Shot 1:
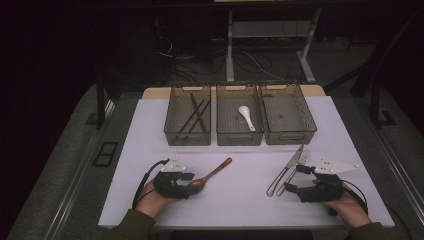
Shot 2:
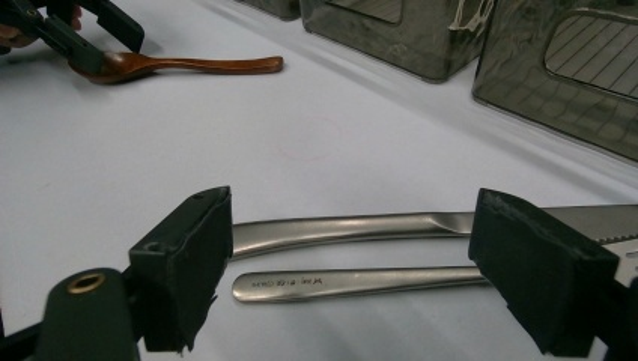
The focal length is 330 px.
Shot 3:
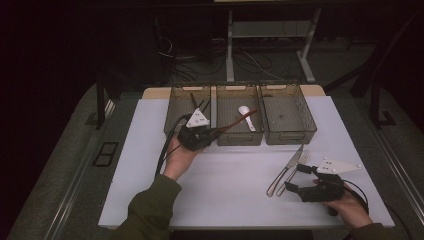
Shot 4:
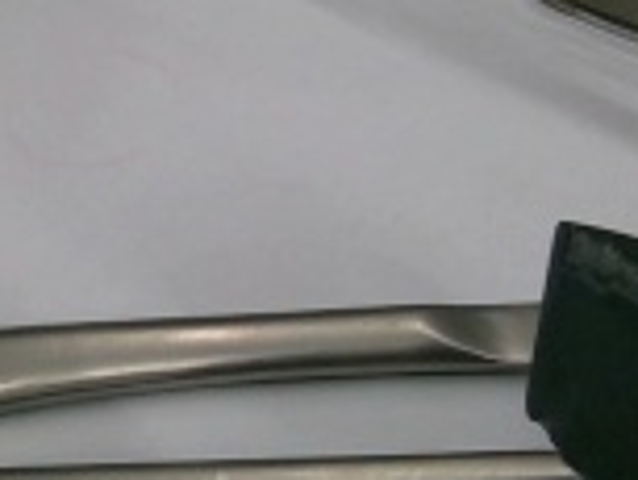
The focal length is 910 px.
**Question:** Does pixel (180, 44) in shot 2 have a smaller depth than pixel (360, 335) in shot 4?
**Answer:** No

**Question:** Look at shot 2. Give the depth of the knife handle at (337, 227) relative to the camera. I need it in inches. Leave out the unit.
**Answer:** 5.9

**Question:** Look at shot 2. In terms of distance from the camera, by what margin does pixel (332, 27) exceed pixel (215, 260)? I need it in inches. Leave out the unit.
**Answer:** 7.2

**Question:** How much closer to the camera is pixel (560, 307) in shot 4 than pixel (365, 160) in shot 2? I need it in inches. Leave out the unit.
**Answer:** 3.2

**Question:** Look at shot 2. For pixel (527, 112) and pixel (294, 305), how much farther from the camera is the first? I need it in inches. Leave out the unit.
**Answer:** 2.0

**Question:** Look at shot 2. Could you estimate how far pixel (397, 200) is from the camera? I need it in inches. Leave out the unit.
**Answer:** 6.2

